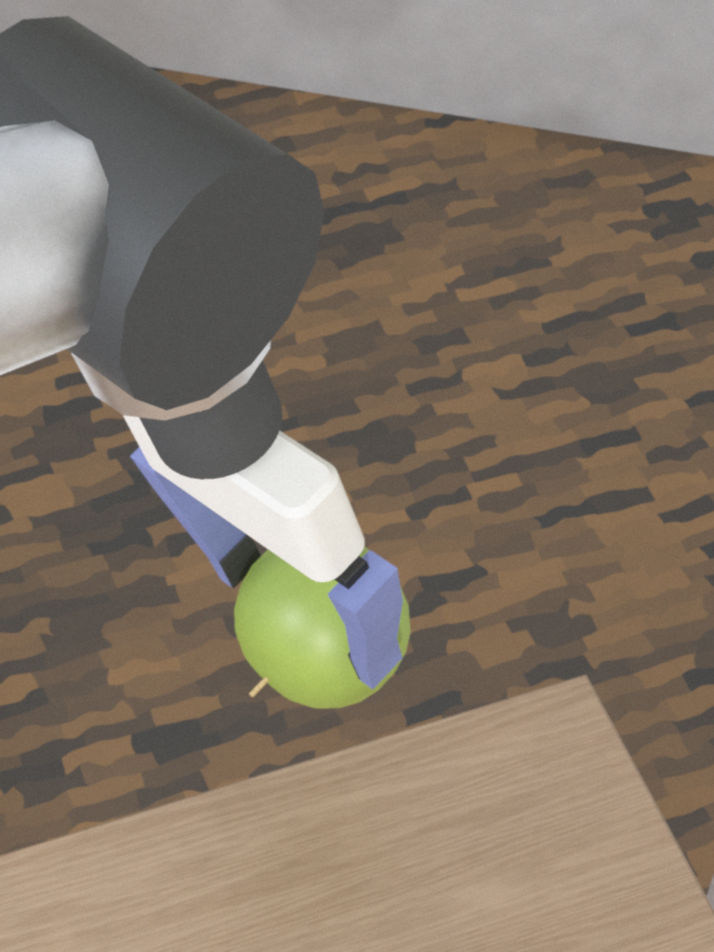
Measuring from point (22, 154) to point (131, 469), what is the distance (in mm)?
1696

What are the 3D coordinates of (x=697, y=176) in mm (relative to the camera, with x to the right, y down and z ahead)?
(448, -394, 2653)

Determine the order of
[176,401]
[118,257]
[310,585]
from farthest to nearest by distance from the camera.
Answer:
[310,585] > [176,401] > [118,257]

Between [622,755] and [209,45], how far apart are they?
74.99 inches

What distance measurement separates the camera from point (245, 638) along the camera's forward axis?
887 millimetres

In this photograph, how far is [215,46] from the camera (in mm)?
2721

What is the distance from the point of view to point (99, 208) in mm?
625

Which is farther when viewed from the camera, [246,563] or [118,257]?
[246,563]

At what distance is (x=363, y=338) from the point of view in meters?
2.446

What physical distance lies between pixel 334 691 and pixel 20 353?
0.309 m

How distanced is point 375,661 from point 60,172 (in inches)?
12.02

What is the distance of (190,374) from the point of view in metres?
0.674

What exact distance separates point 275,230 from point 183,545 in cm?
158.5

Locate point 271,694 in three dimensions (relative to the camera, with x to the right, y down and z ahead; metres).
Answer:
(-0.090, 0.229, 2.109)

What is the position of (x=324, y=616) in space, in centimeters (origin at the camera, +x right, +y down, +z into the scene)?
(-1.4, 6.0, 86.6)

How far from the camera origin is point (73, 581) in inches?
86.54

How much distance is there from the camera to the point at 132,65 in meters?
0.669

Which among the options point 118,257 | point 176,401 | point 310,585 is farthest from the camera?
point 310,585

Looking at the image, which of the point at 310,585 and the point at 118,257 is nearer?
the point at 118,257

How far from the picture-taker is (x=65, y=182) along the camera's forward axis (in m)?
0.619

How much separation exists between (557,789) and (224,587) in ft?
4.097

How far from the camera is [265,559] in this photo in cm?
89.3
